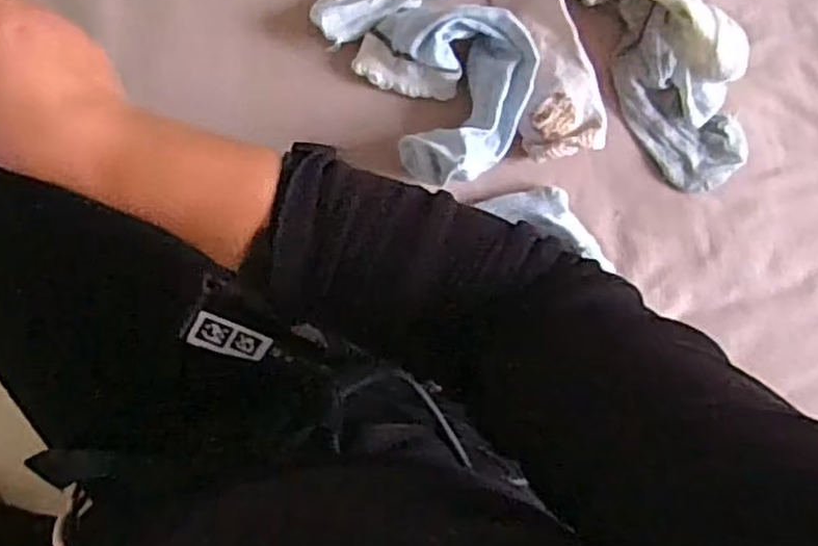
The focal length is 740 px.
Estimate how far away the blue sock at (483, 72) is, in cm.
51.4
